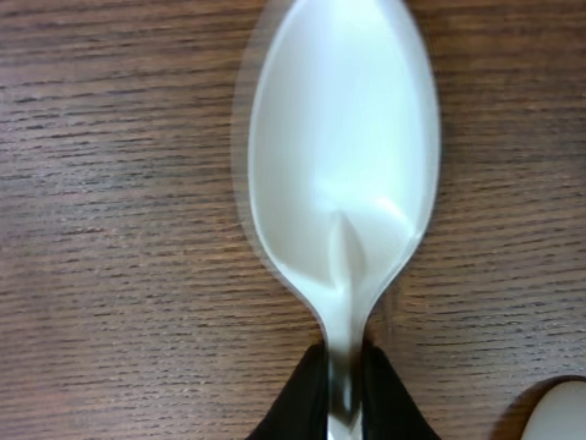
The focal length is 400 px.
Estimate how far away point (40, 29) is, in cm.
8.0
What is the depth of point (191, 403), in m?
0.100
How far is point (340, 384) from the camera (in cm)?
9.2
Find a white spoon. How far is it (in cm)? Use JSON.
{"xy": [338, 163], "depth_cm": 8.4}
